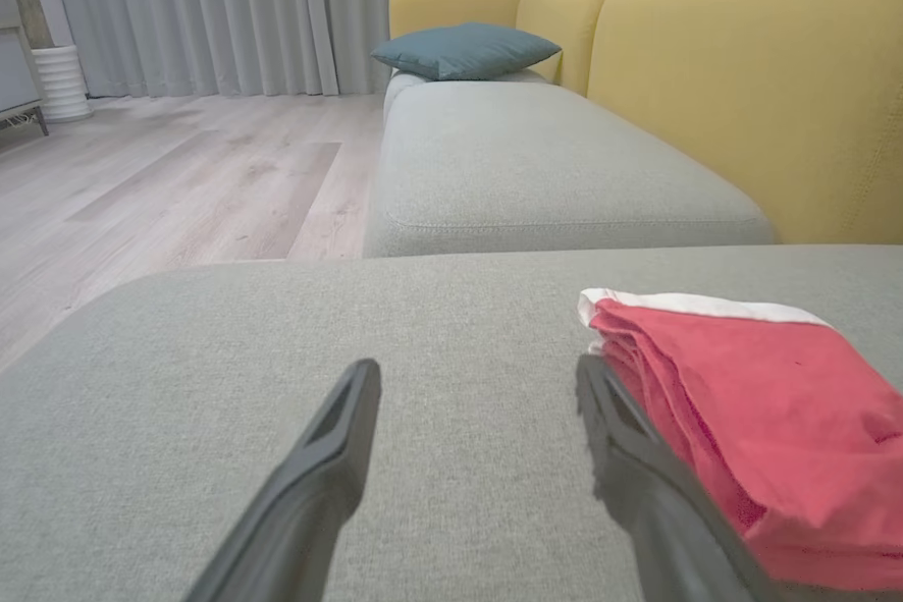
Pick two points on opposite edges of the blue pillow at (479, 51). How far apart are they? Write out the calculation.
Actual size ≈ 64.3 cm
Edges: (373, 51), (558, 51)
Size in pixels = 558 - 373 = 185 px
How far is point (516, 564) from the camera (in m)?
0.203
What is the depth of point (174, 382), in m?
0.298
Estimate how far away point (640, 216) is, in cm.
64.4
